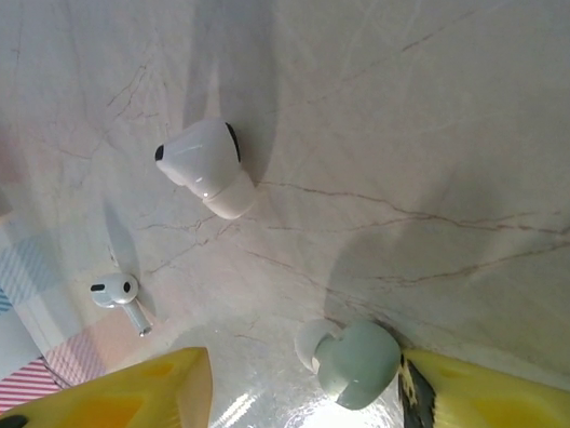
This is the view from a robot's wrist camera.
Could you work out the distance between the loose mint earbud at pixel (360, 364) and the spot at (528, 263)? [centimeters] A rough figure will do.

4cm

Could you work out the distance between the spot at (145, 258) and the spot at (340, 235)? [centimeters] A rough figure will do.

11cm

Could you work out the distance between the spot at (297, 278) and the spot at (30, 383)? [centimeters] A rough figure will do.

73cm

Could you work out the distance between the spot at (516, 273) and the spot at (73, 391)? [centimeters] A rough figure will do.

7cm

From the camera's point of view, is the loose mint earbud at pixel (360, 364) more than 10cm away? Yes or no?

No

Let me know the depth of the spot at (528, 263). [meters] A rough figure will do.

0.06m

